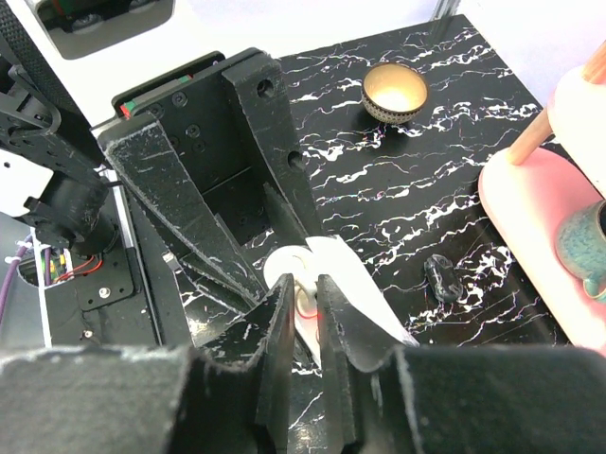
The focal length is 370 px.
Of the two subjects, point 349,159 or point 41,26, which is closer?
point 41,26

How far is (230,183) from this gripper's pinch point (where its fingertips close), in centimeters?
6.4

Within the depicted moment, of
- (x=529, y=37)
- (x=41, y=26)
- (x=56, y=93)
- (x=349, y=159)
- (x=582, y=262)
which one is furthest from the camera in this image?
(x=529, y=37)

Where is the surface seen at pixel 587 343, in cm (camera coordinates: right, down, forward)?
(36.2, 14.6, 47.3)

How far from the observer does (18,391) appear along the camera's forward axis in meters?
0.032

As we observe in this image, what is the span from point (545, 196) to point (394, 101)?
11.03 inches

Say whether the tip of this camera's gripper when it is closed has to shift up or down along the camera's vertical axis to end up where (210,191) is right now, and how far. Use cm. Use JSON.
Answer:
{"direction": "up", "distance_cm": 3.8}

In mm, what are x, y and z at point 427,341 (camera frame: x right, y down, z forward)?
(160, 147, 490)

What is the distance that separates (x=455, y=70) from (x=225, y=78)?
696 millimetres

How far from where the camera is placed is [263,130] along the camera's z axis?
0.498 feet

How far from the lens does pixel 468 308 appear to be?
51.2cm

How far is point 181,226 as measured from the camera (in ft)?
0.477

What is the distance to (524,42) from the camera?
0.676m

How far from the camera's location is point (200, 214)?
14.8cm

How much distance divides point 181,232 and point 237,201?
0.049 metres

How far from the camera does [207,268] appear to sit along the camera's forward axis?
0.588 ft

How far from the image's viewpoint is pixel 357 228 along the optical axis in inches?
21.83

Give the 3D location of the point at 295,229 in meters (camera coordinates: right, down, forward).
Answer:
(-0.005, -0.001, 0.165)

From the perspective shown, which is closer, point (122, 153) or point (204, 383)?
point (204, 383)

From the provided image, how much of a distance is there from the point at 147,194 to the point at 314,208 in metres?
0.070

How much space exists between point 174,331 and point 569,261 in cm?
52.9

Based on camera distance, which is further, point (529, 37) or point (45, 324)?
point (529, 37)

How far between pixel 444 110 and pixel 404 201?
214 mm

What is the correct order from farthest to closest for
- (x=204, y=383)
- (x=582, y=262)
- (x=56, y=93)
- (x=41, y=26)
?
1. (x=582, y=262)
2. (x=56, y=93)
3. (x=41, y=26)
4. (x=204, y=383)

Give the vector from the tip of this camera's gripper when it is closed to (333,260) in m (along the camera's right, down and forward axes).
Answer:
(0.013, -0.007, 0.003)

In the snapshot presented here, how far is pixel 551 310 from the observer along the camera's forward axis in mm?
502

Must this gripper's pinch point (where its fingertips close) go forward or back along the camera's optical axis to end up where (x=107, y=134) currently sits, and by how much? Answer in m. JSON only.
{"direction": "back", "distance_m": 0.022}
